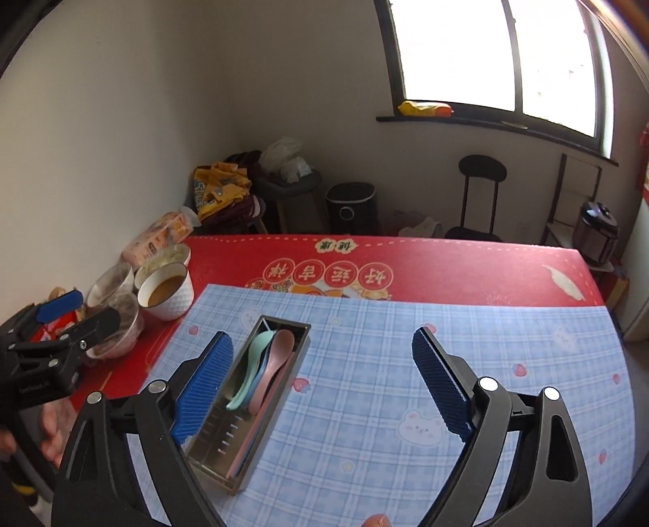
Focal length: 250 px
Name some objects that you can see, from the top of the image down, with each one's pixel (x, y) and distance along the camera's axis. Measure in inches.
1. dark stool: [488, 167], 34.8 in
2. dark stool: [276, 190], 40.6 in
3. black trash can: [352, 207], 42.4 in
4. orange tissue pack: [172, 228], 29.0 in
5. clear plastic bowl: [119, 278], 22.0 in
6. white paper cup: [180, 302], 18.9 in
7. pink spoon: [282, 344], 15.2 in
8. mint green spoon: [255, 350], 14.3 in
9. gray plastic cutlery tray: [226, 449], 10.9 in

